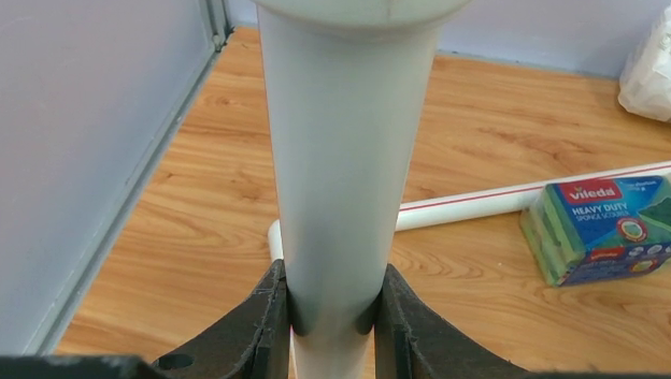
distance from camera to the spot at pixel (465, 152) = 51 centimeters
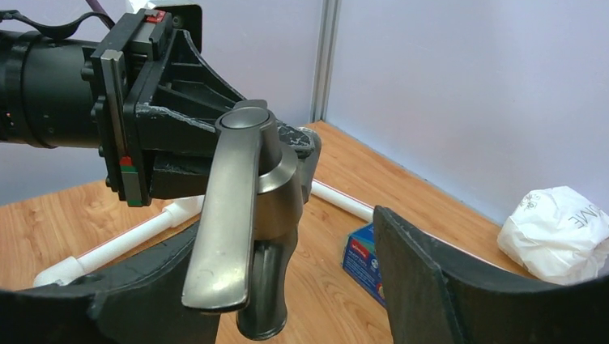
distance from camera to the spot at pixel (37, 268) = 44 centimeters
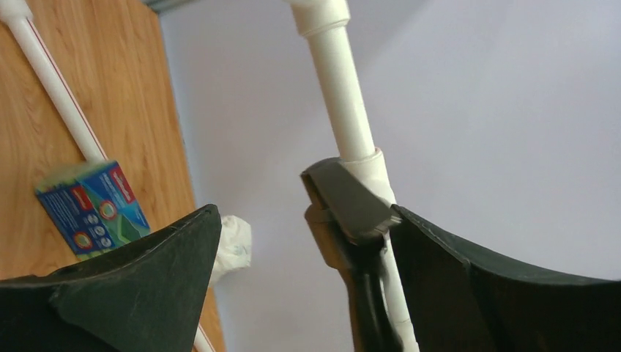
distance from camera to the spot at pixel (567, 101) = 60 centimeters
